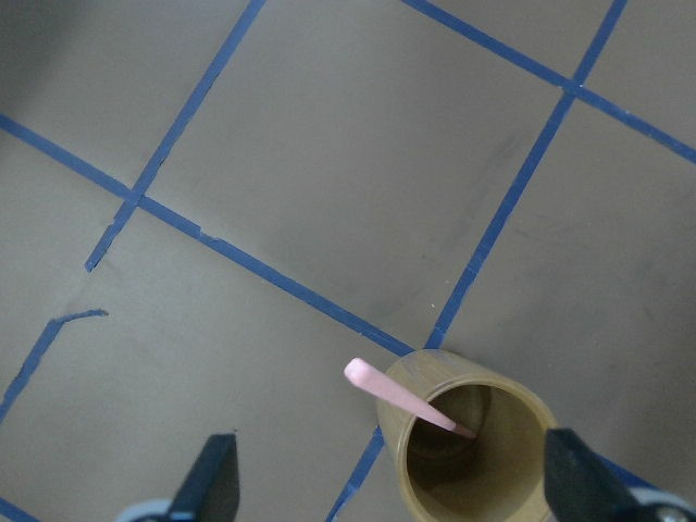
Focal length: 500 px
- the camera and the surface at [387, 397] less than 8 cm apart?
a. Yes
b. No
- b.
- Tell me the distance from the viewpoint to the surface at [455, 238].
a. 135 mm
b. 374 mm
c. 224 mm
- b.
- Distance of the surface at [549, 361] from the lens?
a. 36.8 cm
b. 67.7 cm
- a.
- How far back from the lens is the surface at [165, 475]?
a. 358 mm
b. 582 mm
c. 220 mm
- a.
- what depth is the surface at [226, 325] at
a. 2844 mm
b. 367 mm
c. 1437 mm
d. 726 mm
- b.
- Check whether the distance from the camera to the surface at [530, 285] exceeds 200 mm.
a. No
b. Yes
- b.
